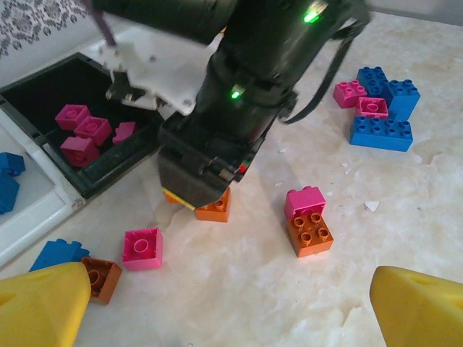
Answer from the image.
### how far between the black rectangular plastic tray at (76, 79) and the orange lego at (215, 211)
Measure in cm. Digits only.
27.7

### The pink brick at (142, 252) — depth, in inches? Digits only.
9.9

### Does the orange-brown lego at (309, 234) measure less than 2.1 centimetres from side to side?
no

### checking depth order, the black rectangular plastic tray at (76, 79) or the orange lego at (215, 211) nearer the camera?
orange lego

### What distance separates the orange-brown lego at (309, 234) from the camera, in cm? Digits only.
25.0

